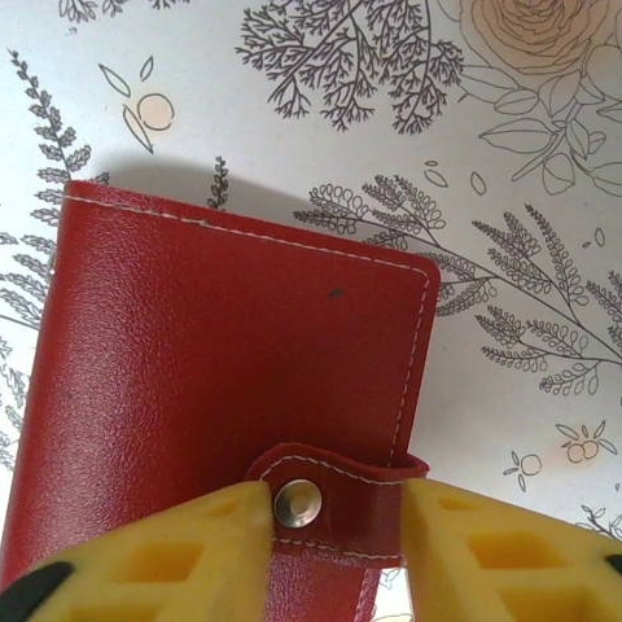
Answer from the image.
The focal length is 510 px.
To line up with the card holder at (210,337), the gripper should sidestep left.
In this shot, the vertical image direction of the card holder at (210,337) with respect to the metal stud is up.
